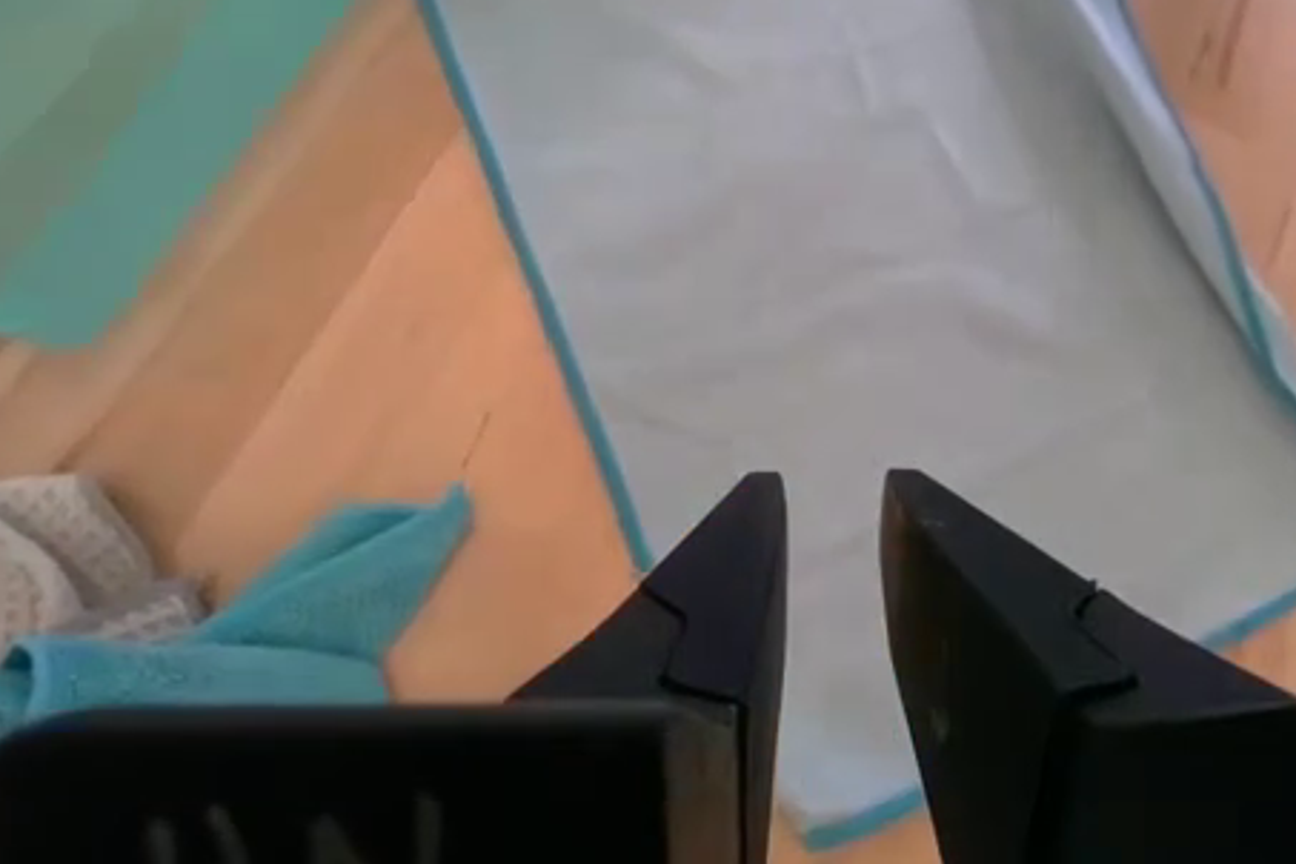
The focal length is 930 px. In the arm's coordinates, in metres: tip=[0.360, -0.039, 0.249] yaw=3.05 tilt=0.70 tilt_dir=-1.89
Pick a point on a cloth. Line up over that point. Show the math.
Cloth: at (868, 221)
Spot straight below the gripper: (642, 631)
Offset right in the image ≈ 0.092 m
Offset up in the image ≈ 0.172 m
Image right, in the arm's axes = (cos(yaw), sin(yaw)) = (cos(3.05), sin(3.05)) = (-0.996, 0.091)
Image up, in the arm's axes = (-sin(yaw), cos(yaw)) = (-0.091, -0.996)
Move = offset right × image right + offset up × image up = 0.092 × (-0.996, 0.091) + 0.172 × (-0.091, -0.996) = (-0.107, -0.163) m
New position = tip + move = (0.360, -0.039) + (-0.107, -0.163) = (0.253, -0.202) m
Length of the move = √((-0.107)² + (-0.163)²) = 0.195 m
Lined up before the move (within 0.02 m)? 0.195 ≥ 0.02, so no
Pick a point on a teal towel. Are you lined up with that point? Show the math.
Teal towel: at (290, 645)
Spot straight below the gripper: (642, 631)
Offset right in the image ≈ -0.121 m
Offset up in the image ≈ -0.007 m
Image right, in the arm's axes = (cos(yaw), sin(yaw)) = (cos(3.05), sin(3.05)) = (-0.996, 0.091)
Image up, in the arm's axes = (-sin(yaw), cos(yaw)) = (-0.091, -0.996)
Move = offset right × image right + offset up × image up = -0.121 × (-0.996, 0.091) + (-0.007) × (-0.091, -0.996) = (0.121, -0.004) m
New position = tip + move = (0.360, -0.039) + (0.121, -0.004) = (0.481, -0.043) m
Length of the move = √(0.121² + (-0.004)²) = 0.121 m
Lined up (within 0.02 m)? 0.121 ≥ 0.02, so no
